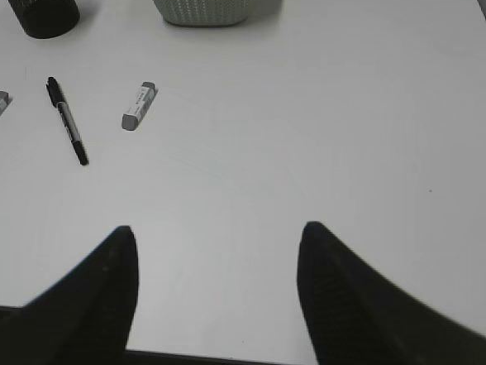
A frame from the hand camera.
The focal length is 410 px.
Operator: So is the basket at pixel column 200, row 5 left of the fingers, or right of them?
Robot: Left, judging by the image.
Operator: How far must I push the gripper forward so the fingertips line up with the basket at pixel column 200, row 5?
Robot: 43.0 cm or so.
Operator: What is the vertical displacement of the basket at pixel column 200, row 5 from the gripper axis in the gripper's own frame?
Robot: Go 5.2 cm up.
